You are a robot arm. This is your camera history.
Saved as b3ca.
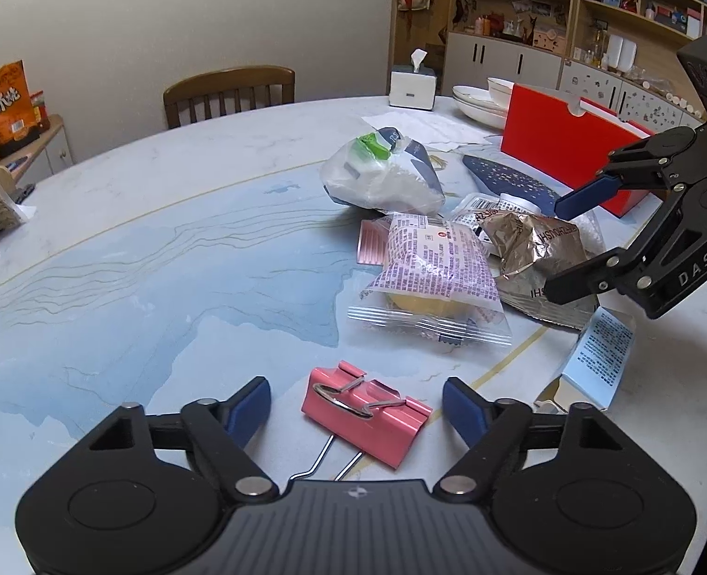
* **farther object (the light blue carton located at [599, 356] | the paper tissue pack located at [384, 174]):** the paper tissue pack
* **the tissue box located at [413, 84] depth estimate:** 565 millimeters
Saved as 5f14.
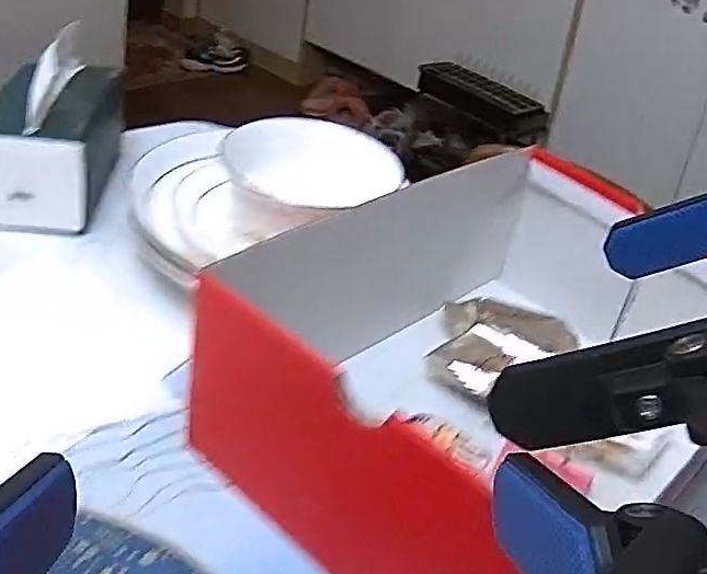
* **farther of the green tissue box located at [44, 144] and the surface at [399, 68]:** the surface at [399, 68]
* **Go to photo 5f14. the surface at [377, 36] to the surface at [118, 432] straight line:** 2289 millimeters
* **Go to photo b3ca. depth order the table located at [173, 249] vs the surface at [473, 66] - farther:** the surface at [473, 66]
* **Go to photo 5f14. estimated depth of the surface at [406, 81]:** 2502 millimeters
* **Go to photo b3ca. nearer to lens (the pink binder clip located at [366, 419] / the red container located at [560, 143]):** the pink binder clip
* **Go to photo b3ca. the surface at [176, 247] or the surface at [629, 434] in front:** the surface at [629, 434]
